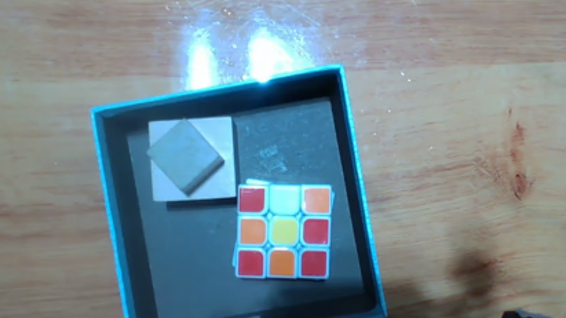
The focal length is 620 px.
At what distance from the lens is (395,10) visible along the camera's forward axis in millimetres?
428

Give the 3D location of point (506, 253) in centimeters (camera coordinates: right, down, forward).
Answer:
(15.2, 6.5, 42.7)

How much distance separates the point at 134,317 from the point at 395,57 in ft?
0.785

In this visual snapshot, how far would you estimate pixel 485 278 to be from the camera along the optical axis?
42.6 cm

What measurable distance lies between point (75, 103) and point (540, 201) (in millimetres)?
323

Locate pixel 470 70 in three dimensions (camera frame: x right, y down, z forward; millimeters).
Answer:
(127, -59, 429)

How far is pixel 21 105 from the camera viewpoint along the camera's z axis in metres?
0.423

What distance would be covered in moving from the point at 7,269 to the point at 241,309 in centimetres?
16.3

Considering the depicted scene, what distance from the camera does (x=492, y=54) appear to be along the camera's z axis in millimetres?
429

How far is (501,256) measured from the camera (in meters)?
0.426

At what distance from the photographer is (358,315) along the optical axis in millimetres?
347

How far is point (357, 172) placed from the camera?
352 millimetres

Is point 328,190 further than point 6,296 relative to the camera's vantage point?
No

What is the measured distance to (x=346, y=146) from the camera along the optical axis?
37.9 cm

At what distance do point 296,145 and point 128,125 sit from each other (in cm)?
11.1

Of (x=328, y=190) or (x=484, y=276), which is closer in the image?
(x=328, y=190)

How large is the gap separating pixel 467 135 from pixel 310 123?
107mm

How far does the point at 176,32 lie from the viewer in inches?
16.76

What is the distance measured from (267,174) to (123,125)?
10.0 cm

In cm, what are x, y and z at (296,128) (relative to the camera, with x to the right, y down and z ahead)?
(0.9, -2.0, 42.1)
